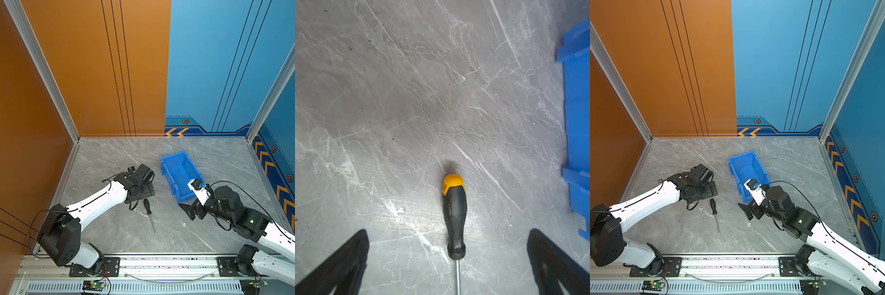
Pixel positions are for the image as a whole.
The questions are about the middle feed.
What lateral correction lines the TCP up with the screwdriver seen at column 454, row 216? right by 0.5 cm
Determine if the end effector, advanced 3.7 cm along its pointing direction, would still be short of the screwdriver seen at column 454, row 216. yes
